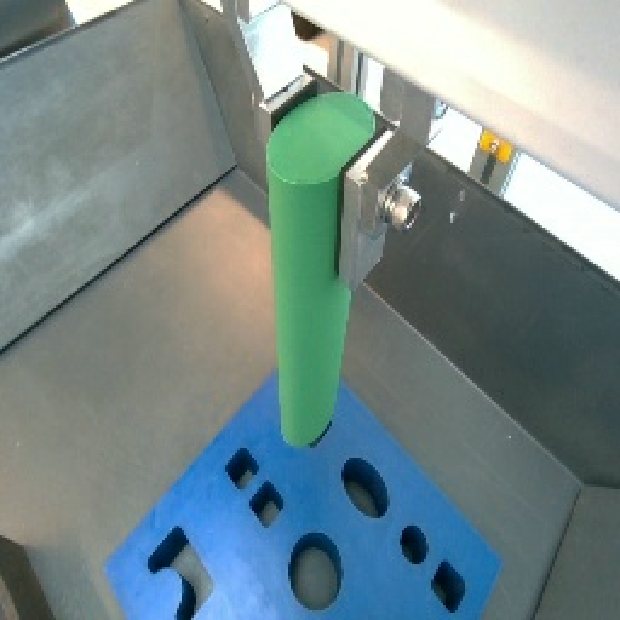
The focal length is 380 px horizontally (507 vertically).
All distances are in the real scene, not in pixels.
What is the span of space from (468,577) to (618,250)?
27.1cm

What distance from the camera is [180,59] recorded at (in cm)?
50.9

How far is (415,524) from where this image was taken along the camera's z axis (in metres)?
0.315

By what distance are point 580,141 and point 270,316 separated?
41.1 centimetres

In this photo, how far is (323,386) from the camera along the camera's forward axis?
182mm

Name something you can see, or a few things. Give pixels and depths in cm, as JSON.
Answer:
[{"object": "peg", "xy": [308, 316], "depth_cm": 14.7}]

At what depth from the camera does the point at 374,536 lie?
31.0 centimetres

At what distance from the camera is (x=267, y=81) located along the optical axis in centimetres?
12.1

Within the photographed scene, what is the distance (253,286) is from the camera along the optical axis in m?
0.484

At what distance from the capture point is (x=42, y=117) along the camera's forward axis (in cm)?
42.1

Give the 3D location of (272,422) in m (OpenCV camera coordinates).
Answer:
(-0.028, 0.079, 0.352)

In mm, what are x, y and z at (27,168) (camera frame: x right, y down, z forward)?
(-309, -119, 420)

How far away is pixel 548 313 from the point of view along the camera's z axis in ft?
1.151

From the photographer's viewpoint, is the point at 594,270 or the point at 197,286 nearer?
the point at 594,270

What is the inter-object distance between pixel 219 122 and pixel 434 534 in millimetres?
488

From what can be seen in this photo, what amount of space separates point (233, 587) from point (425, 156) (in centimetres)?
34.5

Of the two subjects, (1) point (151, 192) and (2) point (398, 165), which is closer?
(2) point (398, 165)
